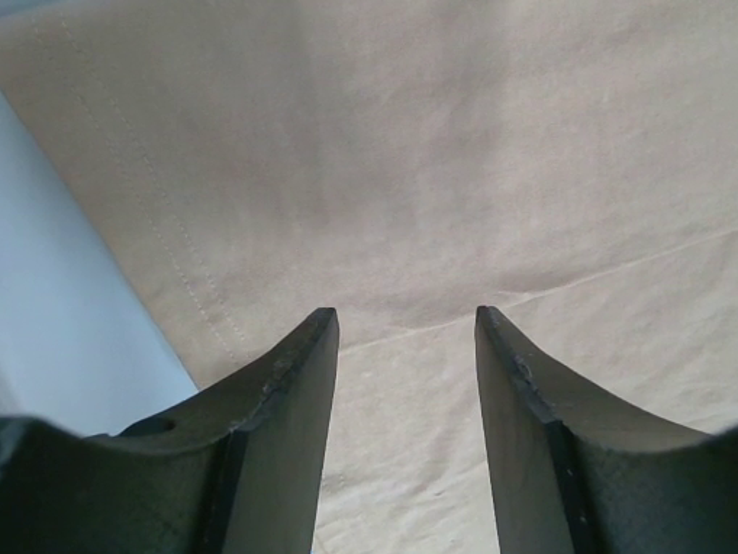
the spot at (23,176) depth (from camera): 16.1 cm
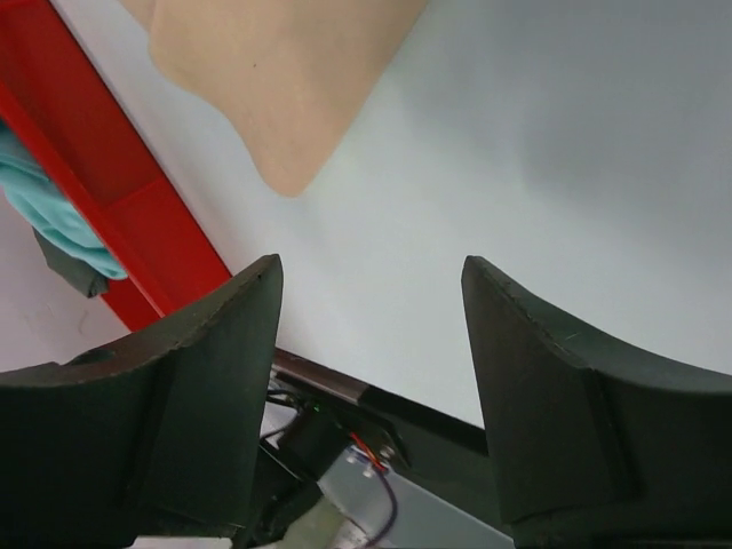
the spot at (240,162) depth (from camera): 30.7 cm
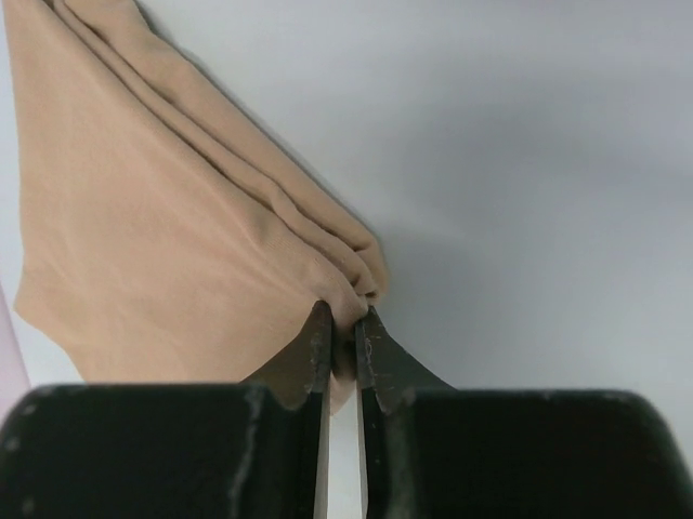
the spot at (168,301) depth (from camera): 19.4 cm
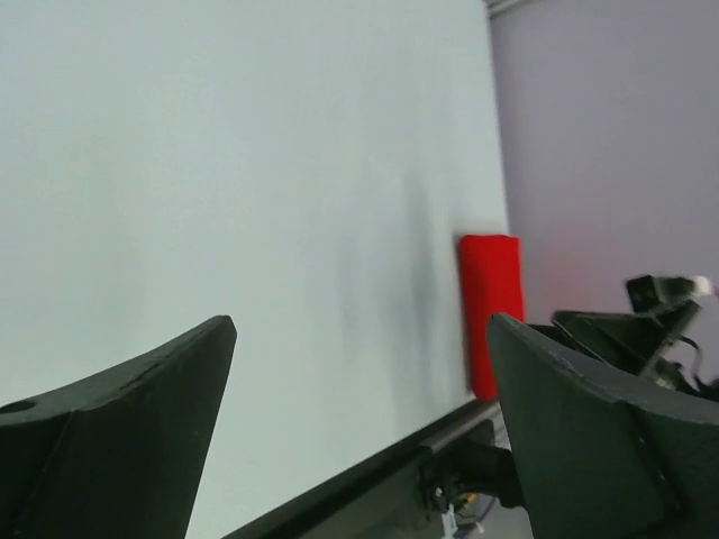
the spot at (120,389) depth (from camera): 8.5 cm
